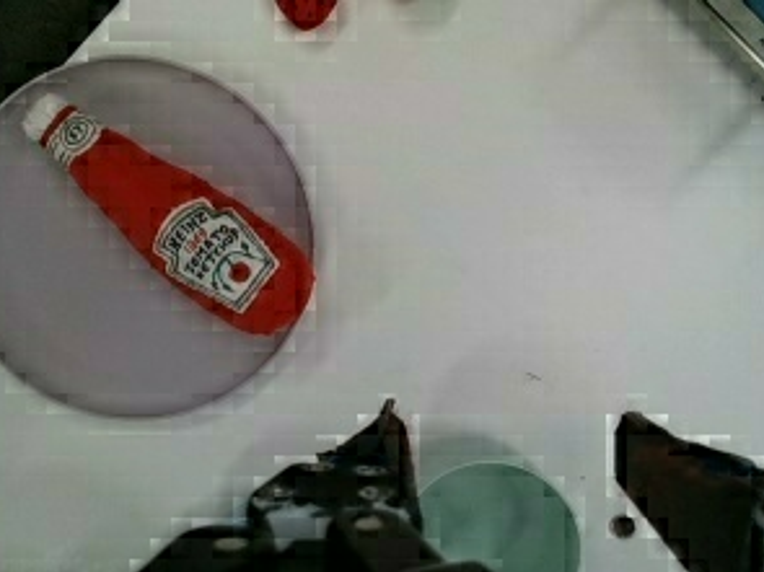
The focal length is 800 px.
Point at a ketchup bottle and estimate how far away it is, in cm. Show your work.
Pixel: (226, 257)
Endpoints: (137, 248), (193, 174)
Size in pixels = sqrt((193 - 137)^2 + (248 - 174)^2) = 93 px
Real size: about 6.2 cm
Distance from the camera = focal length * real size / size in pixels = 800 * 6.2 / 93 = 53.3 cm
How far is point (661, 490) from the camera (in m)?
0.155
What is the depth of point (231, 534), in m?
0.108
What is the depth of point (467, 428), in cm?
57.7
